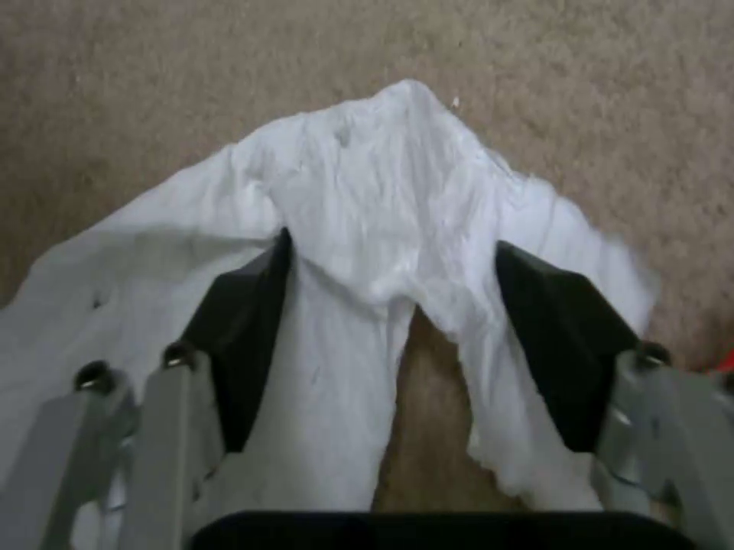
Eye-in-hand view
How far is point <27, 489> from me, looking through this camera?
Options: 12.3 cm | 24.8 cm | 50.2 cm | 6.1 cm
=> 6.1 cm
Camera-to-tissue at pixel <381, 206> range?
Options: 30.8 cm | 12.8 cm | 19.9 cm
=> 12.8 cm
Give the depth of point <531, 263> relative to the camera.
Options: 4.2 cm | 6.8 cm | 10.9 cm | 17.5 cm
=> 10.9 cm
Find the real distance, not the image one, between the tissue at pixel <381, 206> and point <579, 417>.
Options: 19.5 cm | 7.5 cm | 12.1 cm | 4.6 cm
=> 7.5 cm
How far back from the lens is point <485, 165>?
Options: 103.3 cm | 52.6 cm | 26.7 cm | 13.6 cm
=> 13.6 cm
Report the depth value at point <507, 206>.
Options: 13.5 cm | 23.1 cm
=> 13.5 cm
How far off is point <421, 189> from whoever took this picture?
Options: 13.1 cm | 20.6 cm
=> 13.1 cm
